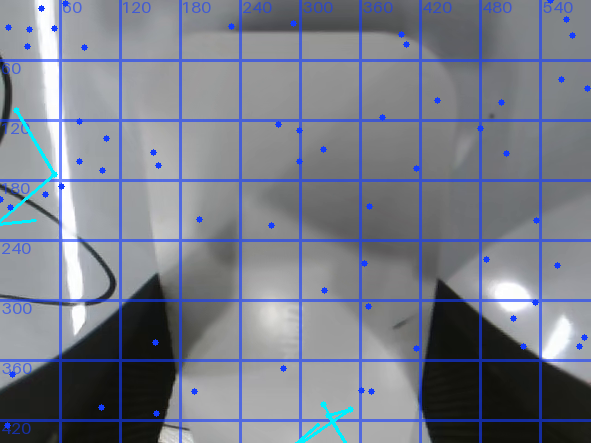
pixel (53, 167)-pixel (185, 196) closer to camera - pixel (185, 196)
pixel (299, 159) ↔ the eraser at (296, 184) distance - 0.6 cm
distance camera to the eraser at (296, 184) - 9.2 cm
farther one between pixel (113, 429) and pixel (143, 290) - pixel (143, 290)
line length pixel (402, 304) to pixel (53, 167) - 9.8 cm
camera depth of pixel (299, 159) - 9.0 cm
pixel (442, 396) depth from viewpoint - 9.4 cm
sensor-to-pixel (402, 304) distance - 10.1 cm
